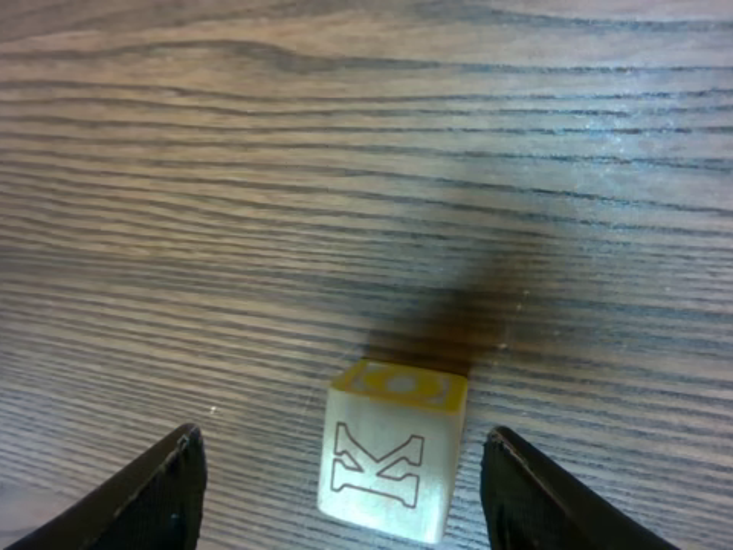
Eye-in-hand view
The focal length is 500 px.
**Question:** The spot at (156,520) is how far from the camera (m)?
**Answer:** 0.071m.

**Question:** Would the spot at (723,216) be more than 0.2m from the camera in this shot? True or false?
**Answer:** False.

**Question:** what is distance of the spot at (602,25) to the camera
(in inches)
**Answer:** 4.7in.

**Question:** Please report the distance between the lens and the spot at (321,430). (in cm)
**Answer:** 14.5cm.

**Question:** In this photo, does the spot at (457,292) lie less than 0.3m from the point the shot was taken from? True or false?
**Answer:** True.

